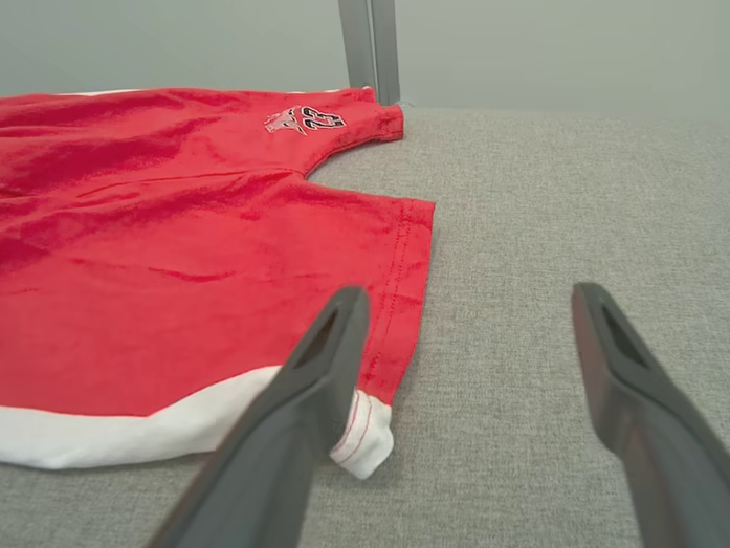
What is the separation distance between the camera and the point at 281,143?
33.9cm

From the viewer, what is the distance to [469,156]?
0.33 meters

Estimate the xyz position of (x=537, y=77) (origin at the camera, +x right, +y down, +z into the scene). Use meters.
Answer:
(0.232, -0.266, 0.663)

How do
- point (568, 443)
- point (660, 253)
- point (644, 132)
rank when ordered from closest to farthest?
1. point (568, 443)
2. point (660, 253)
3. point (644, 132)

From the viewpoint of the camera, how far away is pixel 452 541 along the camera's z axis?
0.16 metres

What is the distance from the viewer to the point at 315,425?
83 millimetres

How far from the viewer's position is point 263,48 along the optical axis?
0.69 meters

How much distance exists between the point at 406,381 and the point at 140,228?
0.552ft

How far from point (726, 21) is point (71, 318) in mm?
742

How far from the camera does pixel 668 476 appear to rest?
0.06 metres

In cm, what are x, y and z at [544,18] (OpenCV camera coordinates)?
(22.5, -32.4, 61.7)

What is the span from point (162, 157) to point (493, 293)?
22.9cm

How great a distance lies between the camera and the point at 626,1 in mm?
585

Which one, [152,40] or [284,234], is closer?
[284,234]

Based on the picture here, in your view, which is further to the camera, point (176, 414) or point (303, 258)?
point (303, 258)

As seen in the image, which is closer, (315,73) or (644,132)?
(644,132)

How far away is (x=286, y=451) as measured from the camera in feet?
0.25

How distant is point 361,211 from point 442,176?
0.07 m

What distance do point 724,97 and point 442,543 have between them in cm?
73.1

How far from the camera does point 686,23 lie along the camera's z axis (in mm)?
584

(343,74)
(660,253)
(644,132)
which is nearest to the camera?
(660,253)

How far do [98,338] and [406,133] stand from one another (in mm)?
228

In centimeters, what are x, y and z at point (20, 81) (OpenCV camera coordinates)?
(-46.0, -26.1, 75.8)
